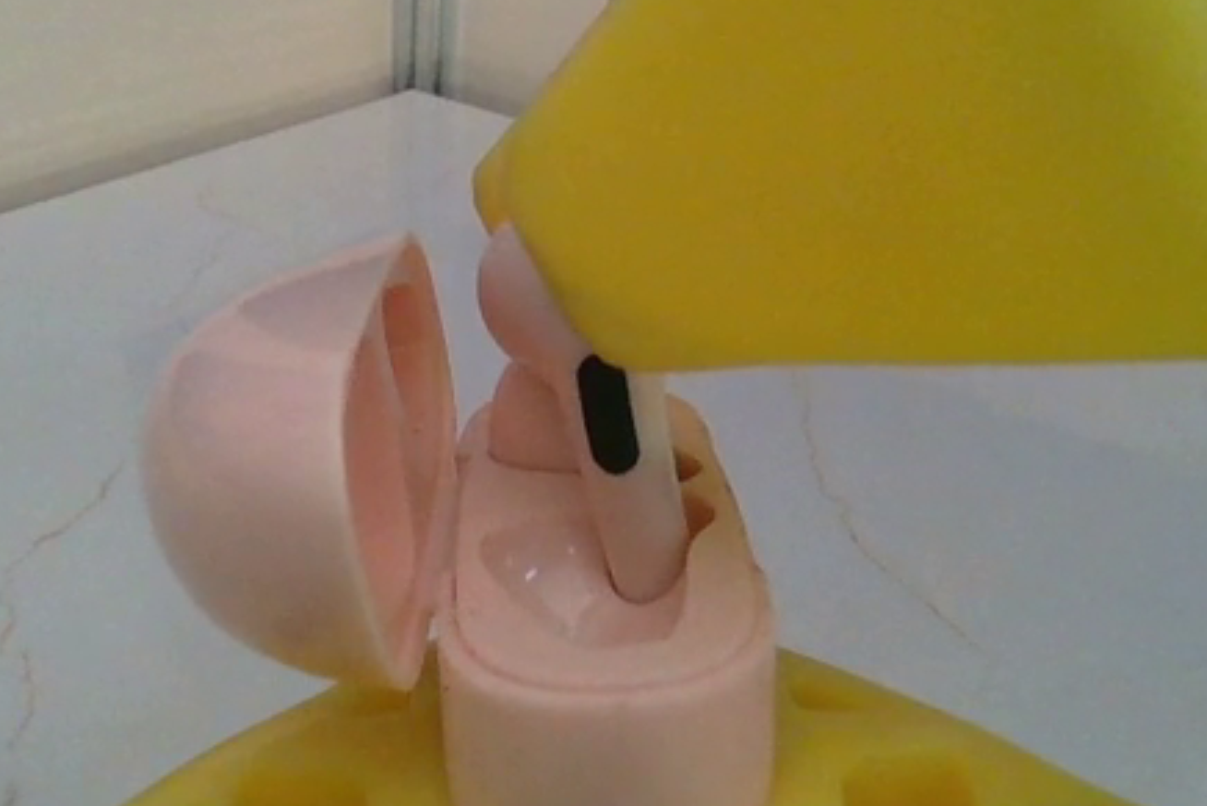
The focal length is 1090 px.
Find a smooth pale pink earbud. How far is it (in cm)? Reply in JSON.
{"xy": [613, 408], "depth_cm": 6.6}
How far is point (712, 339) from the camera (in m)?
0.057
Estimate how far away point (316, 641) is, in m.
0.062
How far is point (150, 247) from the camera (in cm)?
51.3
